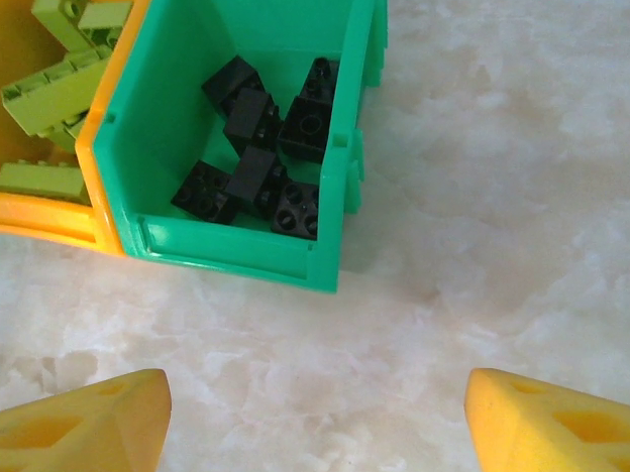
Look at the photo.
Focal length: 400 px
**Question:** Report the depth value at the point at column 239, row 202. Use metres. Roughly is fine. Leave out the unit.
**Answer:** 0.23

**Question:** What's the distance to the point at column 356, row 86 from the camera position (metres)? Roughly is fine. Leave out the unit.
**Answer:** 0.17

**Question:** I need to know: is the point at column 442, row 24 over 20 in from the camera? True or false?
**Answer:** False

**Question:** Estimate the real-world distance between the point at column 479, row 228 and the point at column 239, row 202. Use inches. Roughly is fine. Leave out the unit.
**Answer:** 5

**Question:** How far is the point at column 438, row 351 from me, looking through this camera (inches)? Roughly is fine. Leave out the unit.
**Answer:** 8

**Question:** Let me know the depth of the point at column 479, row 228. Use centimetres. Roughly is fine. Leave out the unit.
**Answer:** 22

